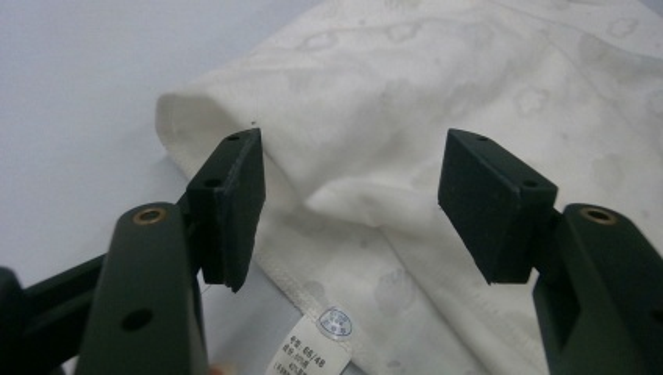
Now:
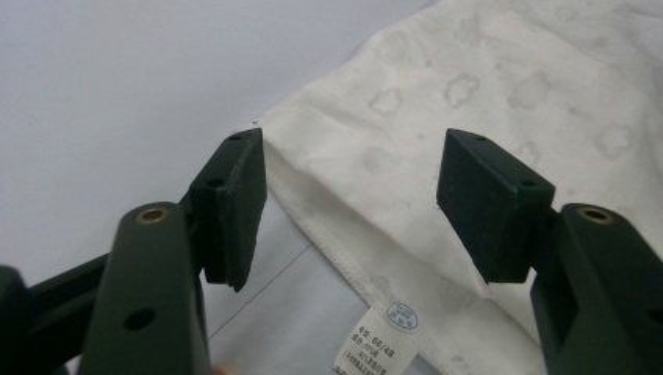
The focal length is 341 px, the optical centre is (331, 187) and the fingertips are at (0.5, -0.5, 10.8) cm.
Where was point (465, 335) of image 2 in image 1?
[402, 338]
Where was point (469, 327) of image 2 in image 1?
[407, 329]
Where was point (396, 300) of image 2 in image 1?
[330, 307]
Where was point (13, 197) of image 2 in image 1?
out of view
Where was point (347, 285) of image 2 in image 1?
[281, 293]
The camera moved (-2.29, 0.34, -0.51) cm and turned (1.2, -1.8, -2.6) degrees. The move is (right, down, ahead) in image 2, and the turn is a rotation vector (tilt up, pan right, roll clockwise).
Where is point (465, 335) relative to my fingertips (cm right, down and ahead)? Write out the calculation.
Match in image 1: (402, 338)
Lens distortion: small
With the camera's turn undone = (402, 338) rotated by (-1.2, 1.8, 2.6) degrees = (407, 351)
Disparity in x = 407 - 465 = -58 px
Pixels from centre = 407 - 331 = 76 px
Depth = (focal length × move right - pixels from centre × move ahead) / disparity = (341 × (-2.29) - 76 × (-0.51)) / (-58) = (-780.89 - (-38.76)) / (-58) = -742.13 / (-58) = 12.8 cm
Right of the camera = (x - centre x) × depth / focal length = (465 - 331) × 12.8 / 341 = 5.0 cm
Down from the camera = (y - centre y) × depth / focal length = (335 - 187) × 12.8 / 341 = 5.6 cm
Offset = (right, down, depth) - fingertips = (5.0, 5.6, 12.8) - (0.5, -0.5, 10.8) = (4.5, 6.1, 2.0) cm
Would the fingertips close on that exact spot? no
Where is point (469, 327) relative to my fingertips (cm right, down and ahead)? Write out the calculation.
Match in image 1: (407, 329)
Lens distortion: small
With the camera's turn undone = (407, 329) rotated by (-1.2, 1.8, 2.6) degrees = (412, 342)
Disparity in x = 412 - 469 = -57 px
Pixels from centre = 412 - 331 = 81 px
Depth = (focal length × move right - pixels from centre × move ahead) / disparity = (341 × (-2.29) - 81 × (-0.51)) / (-57) = (-780.89 - (-41.31)) / (-57) = -739.58 / (-57) = 13.0 cm
Right of the camera = (x - centre x) × depth / focal length = (469 - 331) × 13.0 / 341 = 5.3 cm
Down from the camera = (y - centre y) × depth / focal length = (327 - 187) × 13.0 / 341 = 5.3 cm
Offset = (right, down, depth) - fingertips = (5.3, 5.3, 13.0) - (0.5, -0.5, 10.8) = (4.8, 5.8, 2.2) cm
Would the fingertips close on that exact spot? no
